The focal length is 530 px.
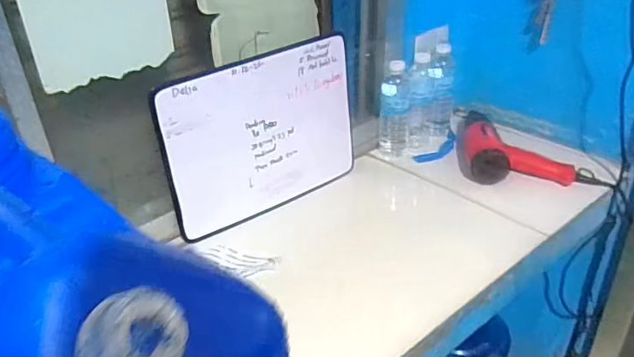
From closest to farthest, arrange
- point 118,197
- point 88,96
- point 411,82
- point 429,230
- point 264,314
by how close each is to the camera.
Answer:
point 264,314 → point 88,96 → point 118,197 → point 411,82 → point 429,230

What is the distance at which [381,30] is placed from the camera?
107.8 cm

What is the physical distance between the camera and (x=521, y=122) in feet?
3.98

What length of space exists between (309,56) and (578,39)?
520mm

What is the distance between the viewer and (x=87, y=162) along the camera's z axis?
76.0 centimetres

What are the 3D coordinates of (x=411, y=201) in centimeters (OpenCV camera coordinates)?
(21.4, 5.4, 124.2)

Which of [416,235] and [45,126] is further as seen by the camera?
[416,235]

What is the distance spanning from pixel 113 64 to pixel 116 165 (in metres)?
0.15

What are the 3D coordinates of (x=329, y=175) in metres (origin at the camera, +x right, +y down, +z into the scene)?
(0.024, -0.005, 1.079)

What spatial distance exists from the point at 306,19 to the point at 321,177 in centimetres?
31.0

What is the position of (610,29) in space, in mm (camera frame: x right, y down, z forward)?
(523, -268, 1002)

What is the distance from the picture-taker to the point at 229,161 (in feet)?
3.00

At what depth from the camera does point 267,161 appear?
967 millimetres

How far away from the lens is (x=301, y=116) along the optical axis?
0.98 meters

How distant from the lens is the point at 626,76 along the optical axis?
975mm

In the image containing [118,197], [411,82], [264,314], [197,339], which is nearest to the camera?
[197,339]

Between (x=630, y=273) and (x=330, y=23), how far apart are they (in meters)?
0.83

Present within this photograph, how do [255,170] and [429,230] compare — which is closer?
[255,170]

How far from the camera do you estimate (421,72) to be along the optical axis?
1113 millimetres

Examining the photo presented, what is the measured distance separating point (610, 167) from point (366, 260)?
0.53 metres

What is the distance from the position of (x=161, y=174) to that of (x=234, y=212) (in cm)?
16.0

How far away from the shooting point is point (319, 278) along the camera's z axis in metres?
1.27

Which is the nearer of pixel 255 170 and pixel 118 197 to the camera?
pixel 118 197
